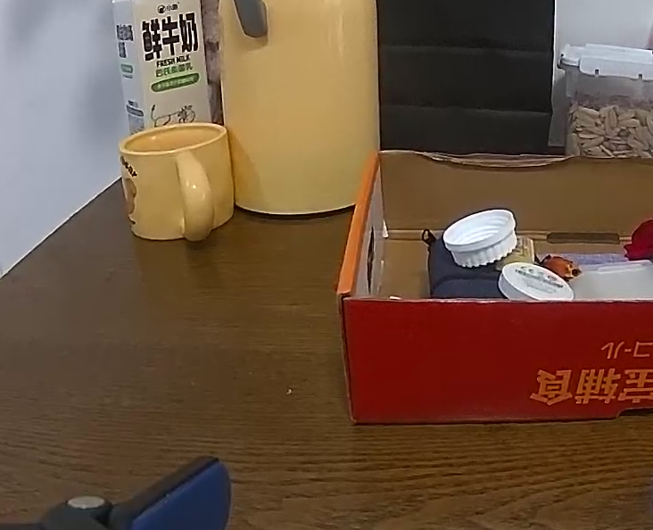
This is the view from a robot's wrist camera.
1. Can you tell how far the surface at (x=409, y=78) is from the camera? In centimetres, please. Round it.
around 65 centimetres
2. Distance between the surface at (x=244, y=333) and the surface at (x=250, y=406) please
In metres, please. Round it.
around 0.07 metres
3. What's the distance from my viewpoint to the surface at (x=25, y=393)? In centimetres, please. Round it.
around 36 centimetres
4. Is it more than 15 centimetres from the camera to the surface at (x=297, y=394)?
yes
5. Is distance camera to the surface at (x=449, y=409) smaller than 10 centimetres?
no
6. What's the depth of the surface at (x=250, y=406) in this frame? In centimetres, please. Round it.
around 34 centimetres
